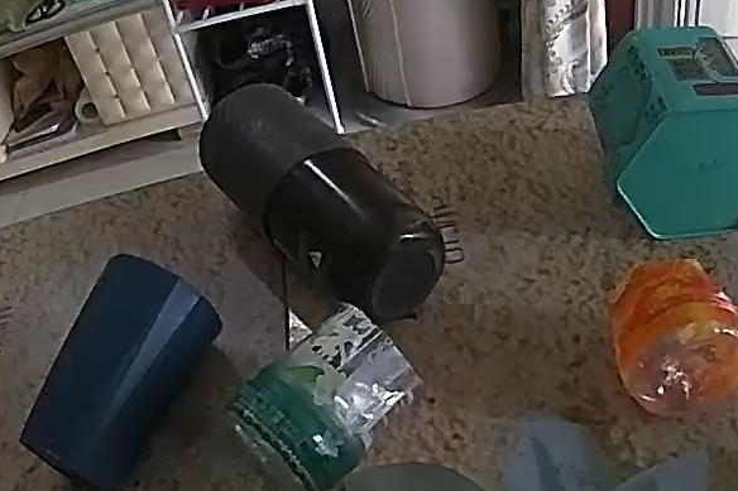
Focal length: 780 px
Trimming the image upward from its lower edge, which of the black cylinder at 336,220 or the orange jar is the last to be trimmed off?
the black cylinder
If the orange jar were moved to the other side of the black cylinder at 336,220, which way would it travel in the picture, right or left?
left
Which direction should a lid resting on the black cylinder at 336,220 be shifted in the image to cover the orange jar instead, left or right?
right
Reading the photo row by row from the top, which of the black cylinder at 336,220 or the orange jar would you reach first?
the black cylinder
